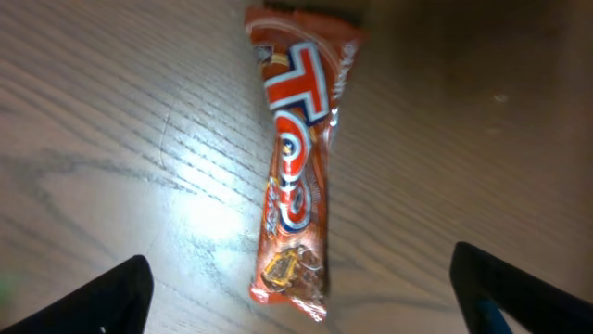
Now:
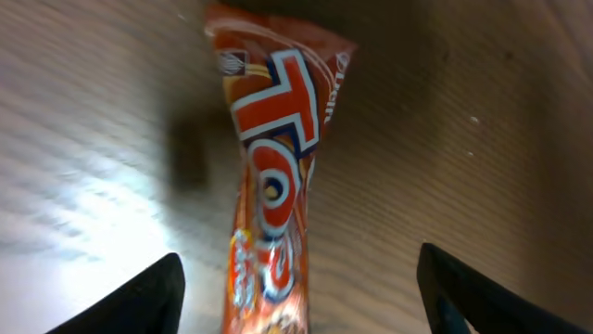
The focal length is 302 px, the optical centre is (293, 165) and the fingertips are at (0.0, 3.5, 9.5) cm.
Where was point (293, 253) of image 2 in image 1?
[311, 199]
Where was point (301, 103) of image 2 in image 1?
[311, 84]
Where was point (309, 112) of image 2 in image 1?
[317, 91]
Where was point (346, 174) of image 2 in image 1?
[365, 141]
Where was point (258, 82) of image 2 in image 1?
[279, 68]
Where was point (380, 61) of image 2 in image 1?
[398, 43]
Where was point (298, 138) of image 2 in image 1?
[308, 111]
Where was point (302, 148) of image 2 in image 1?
[312, 119]
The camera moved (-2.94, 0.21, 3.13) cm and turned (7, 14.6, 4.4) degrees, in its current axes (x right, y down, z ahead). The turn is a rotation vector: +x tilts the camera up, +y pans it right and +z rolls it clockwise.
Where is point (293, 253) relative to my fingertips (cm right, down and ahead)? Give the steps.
Match in image 1: (311, 199)
Lens distortion: small
With the camera's turn undone = (311, 199) rotated by (-7, -14.6, -4.4) degrees = (237, 240)
Shift in x = 237 - 293 = -56 px
Pixels from centre = 237 - 293 = -56 px
Depth = (focal length · move right - pixels from centre · move ahead) / shift = (302 · (-2.94) - (-56) · 3.13) / (-56) = (-887.88 - (-175.28)) / (-56) = -712.6 / (-56) = 12.7 cm
Right of the camera = (x - centre x) · depth / focal length = (293 - 293) · 12.7 / 302 = 0.0 cm
Down from the camera = (y - centre y) · depth / focal length = (253 - 165) · 12.7 / 302 = 3.7 cm
Offset = (right, down, depth) - fingertips = (0.0, 3.7, 12.7) - (0.0, 3.5, 9.5) = (0.0, 0.2, 3.2) cm
Between the fingers? no
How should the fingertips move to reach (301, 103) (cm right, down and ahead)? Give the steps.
Match in image 1: (311, 84)
Lens distortion: small
With the camera's turn undone = (311, 84) rotated by (-7, -14.6, -4.4) degrees = (229, 123)
Shift in x = 229 - 301 = -72 px
Pixels from centre = 229 - 293 = -64 px
Depth = (focal length · move right - pixels from centre · move ahead) / shift = (302 · (-2.94) - (-64) · 3.13) / (-72) = (-887.88 - (-200.32)) / (-72) = -687.56 / (-72) = 9.5 cm
Right of the camera = (x - centre x) · depth / focal length = (301 - 293) · 9.5 / 302 = 0.3 cm
Down from the camera = (y - centre y) · depth / focal length = (103 - 165) · 9.5 / 302 = -2.0 cm
Offset = (right, down, depth) - fingertips = (0.3, -2.0, 9.5) - (0.0, 3.5, 9.5) = (0.3, -5.5, 0.0) cm
Between the fingers? no
